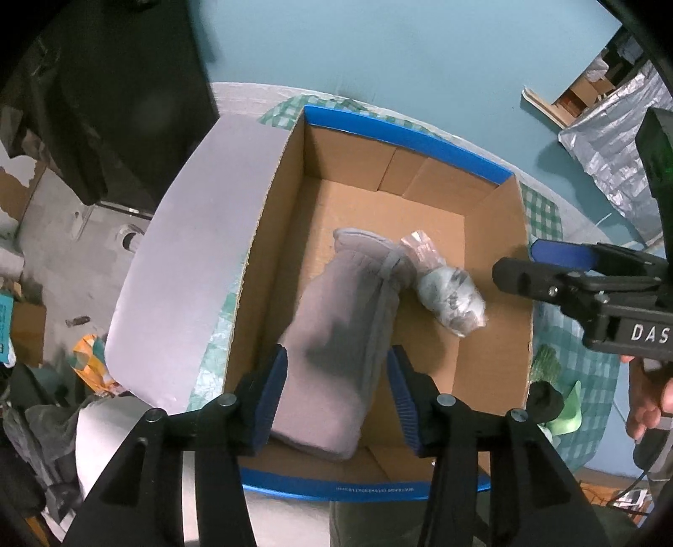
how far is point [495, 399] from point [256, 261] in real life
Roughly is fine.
Somewhere around 24 cm.
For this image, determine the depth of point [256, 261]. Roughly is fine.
About 18 cm from the camera.
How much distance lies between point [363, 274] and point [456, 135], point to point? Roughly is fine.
Around 82 cm.
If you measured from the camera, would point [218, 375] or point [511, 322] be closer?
Point [511, 322].
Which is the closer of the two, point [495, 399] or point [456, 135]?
I'd say point [495, 399].
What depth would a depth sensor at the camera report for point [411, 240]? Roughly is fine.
26 cm, roughly.
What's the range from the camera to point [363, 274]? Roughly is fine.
Somewhere near 22 cm.
